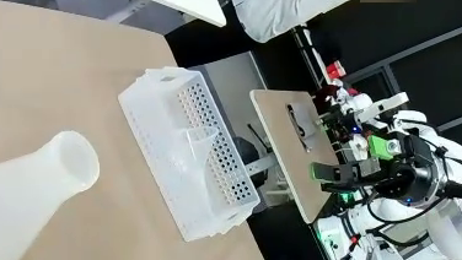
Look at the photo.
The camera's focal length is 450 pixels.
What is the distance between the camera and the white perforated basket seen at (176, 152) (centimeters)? 67.3 centimeters
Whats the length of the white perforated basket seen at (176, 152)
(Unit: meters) 0.290 meters
